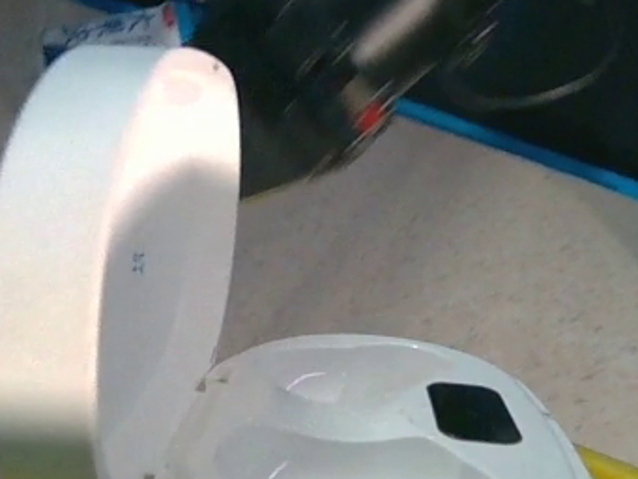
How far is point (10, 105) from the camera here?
53.4cm

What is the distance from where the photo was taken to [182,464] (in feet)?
0.20

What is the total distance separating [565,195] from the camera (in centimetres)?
60.4

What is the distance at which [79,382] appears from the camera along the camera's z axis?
46 millimetres

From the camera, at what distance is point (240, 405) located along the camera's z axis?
71mm

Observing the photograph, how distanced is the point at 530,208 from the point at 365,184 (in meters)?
0.14

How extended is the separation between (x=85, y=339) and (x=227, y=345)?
1.068 ft

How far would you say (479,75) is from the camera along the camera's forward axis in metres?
0.70

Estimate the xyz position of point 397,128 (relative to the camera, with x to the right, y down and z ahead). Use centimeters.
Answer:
(7.1, -10.0, 65.0)

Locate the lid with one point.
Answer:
(103,289)

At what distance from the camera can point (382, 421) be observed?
0.07 m

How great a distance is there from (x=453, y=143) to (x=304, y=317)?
0.31m

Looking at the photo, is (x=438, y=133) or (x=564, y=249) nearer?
(x=564, y=249)

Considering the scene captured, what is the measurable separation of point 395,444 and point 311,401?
0.01 metres

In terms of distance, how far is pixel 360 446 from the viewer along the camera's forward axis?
0.06m

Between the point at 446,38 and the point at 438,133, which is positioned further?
the point at 438,133

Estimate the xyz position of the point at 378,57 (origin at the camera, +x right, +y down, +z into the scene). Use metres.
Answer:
(0.020, -0.060, 0.236)

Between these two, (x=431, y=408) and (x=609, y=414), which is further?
(x=609, y=414)
